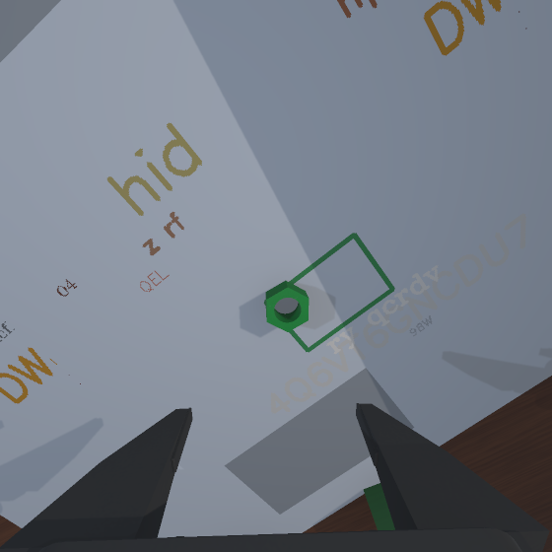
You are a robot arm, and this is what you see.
Question: Need depth of the nut at pixel x=292, y=316 from the camera.
A. 9.1cm
B. 4.2cm
C. 20.1cm
Answer: C

Question: distance from the nut at pixel x=292, y=316 to the surface at x=34, y=359?
A. 9.3cm
B. 16.9cm
Answer: B

Question: Could you estimate how far the surface at x=34, y=359 is from the camera?
A. 11.4cm
B. 20.5cm
Answer: B

